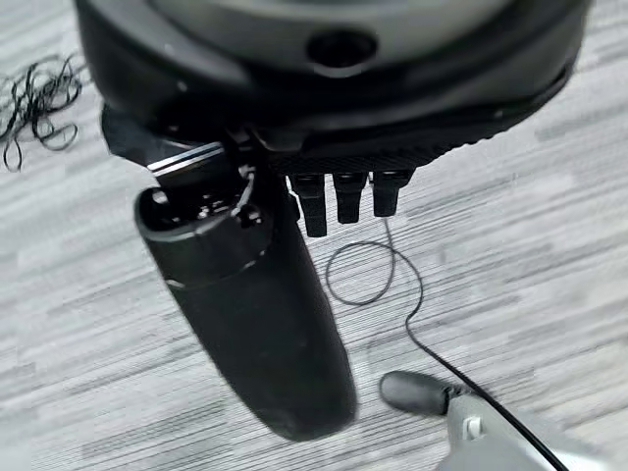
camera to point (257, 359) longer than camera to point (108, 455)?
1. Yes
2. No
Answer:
2
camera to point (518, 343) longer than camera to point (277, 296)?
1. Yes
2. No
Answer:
1
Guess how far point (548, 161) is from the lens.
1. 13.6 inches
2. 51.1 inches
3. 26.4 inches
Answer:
3
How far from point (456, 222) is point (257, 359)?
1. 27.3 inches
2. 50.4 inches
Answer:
1
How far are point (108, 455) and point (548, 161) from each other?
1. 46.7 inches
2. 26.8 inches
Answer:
1
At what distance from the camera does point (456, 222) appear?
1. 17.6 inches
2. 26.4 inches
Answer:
2
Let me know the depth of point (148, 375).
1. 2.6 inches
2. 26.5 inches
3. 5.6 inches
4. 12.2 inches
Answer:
2
